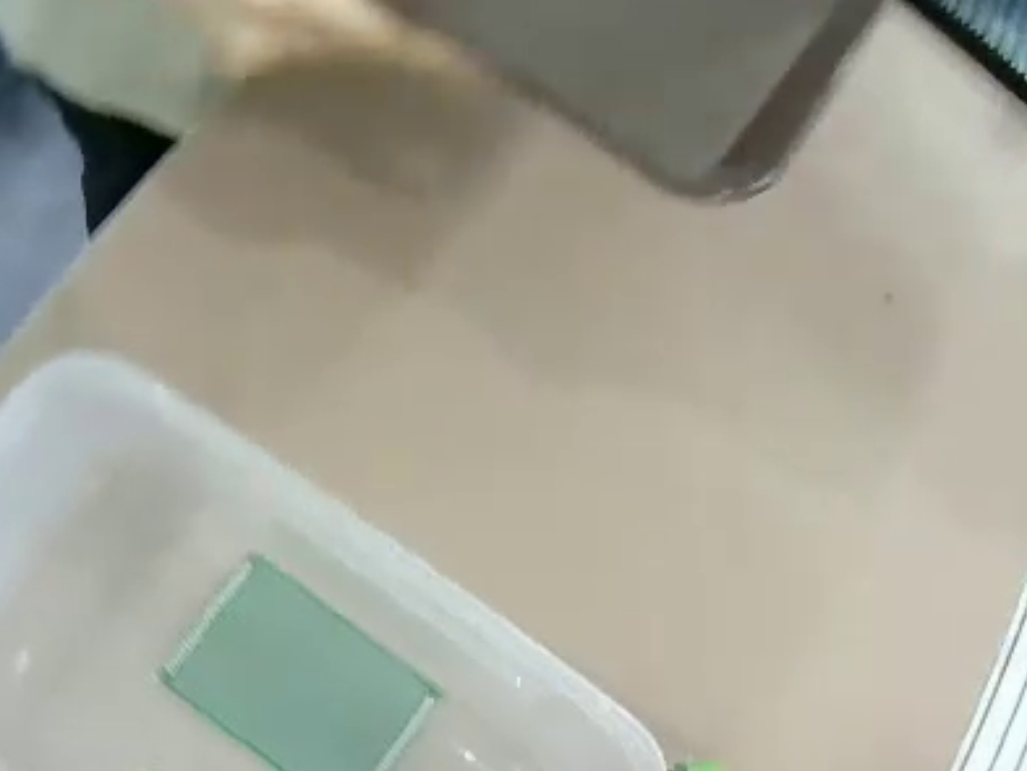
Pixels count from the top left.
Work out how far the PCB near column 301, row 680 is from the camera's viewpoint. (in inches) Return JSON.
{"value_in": 18.2}

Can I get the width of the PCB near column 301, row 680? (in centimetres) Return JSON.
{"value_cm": 8.1}

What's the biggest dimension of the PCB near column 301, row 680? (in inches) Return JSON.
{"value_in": 4.6}

